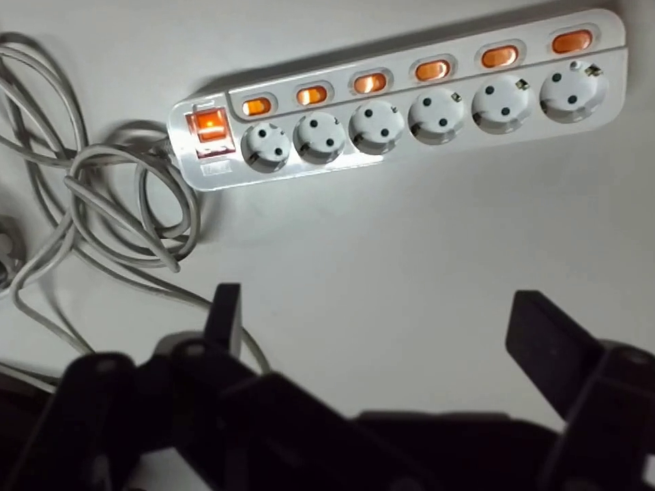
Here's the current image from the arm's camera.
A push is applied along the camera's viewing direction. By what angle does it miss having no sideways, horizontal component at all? 28 deg
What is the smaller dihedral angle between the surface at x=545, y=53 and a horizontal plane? 9 deg
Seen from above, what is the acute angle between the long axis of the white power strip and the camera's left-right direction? 11 deg
